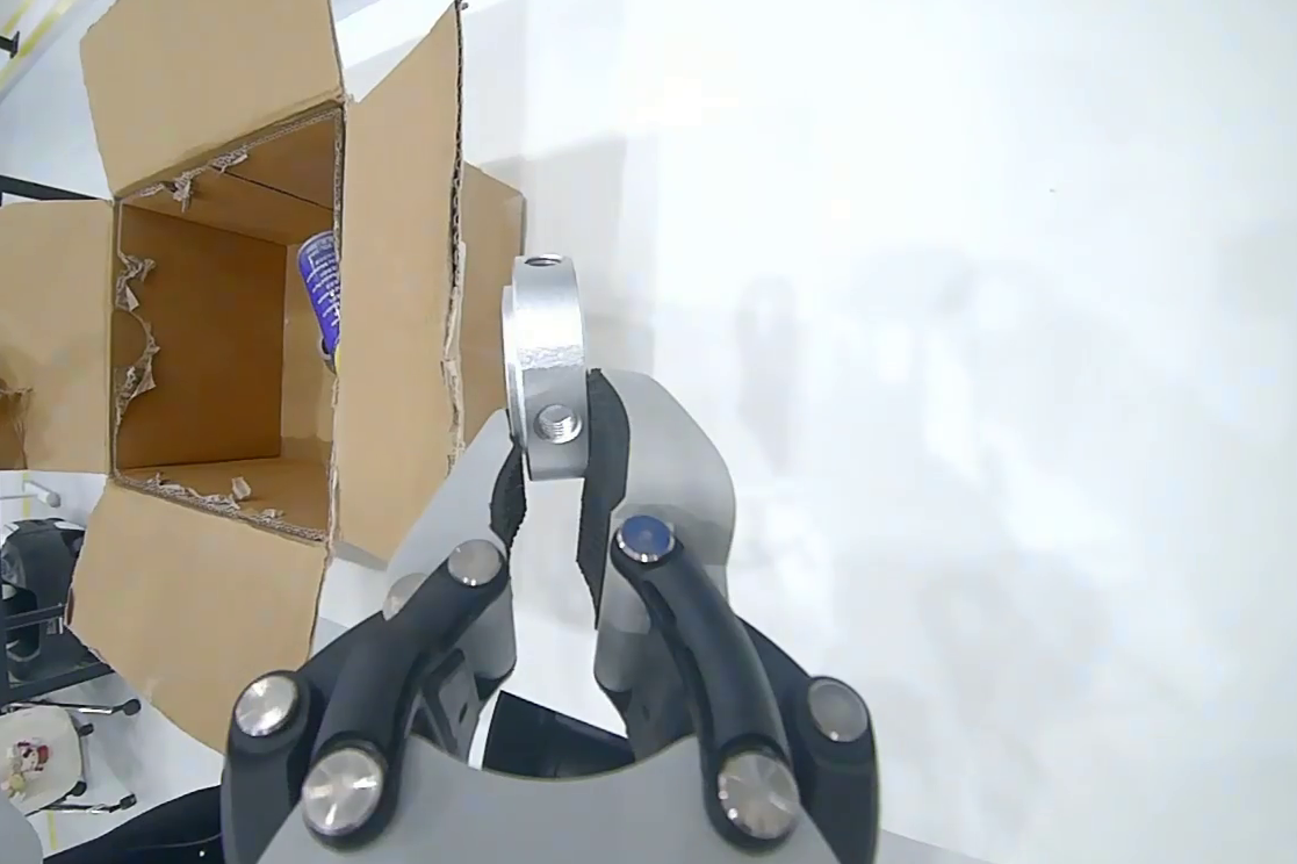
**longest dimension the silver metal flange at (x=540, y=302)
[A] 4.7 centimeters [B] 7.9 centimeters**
[A]

